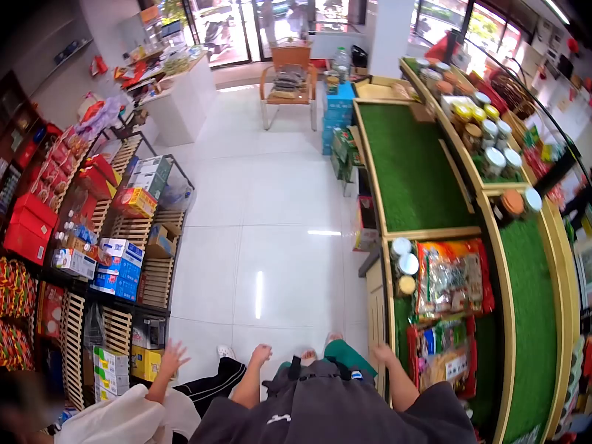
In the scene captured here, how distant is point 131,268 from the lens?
110.6cm

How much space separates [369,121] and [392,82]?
109.7 centimetres

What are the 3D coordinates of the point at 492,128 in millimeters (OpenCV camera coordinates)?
(822, -410, 627)

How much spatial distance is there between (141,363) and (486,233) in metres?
2.058

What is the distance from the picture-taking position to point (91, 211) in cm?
103.0

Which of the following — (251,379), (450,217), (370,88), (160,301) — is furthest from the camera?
(370,88)

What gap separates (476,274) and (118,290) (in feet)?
6.103

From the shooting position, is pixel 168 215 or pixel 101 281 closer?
pixel 101 281

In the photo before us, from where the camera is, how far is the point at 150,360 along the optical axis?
106.7 cm

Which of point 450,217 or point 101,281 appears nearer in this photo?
point 101,281

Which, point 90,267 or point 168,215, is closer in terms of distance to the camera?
point 90,267

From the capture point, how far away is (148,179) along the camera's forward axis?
1419 millimetres

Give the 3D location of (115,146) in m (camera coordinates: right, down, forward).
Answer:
(-1.468, -0.638, 1.352)

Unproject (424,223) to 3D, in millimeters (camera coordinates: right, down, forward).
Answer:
(739, 0, 1158)

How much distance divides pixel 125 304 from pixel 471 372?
1.914 meters

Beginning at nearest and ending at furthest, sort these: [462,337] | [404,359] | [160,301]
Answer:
1. [462,337]
2. [404,359]
3. [160,301]

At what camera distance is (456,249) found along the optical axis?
2.913ft

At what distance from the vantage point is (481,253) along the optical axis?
86.2cm

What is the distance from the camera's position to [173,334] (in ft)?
4.806

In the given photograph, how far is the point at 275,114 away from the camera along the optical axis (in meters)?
2.544

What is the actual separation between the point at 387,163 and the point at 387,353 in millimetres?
1024

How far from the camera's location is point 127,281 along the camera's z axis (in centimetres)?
104.1

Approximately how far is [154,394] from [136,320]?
3.529ft
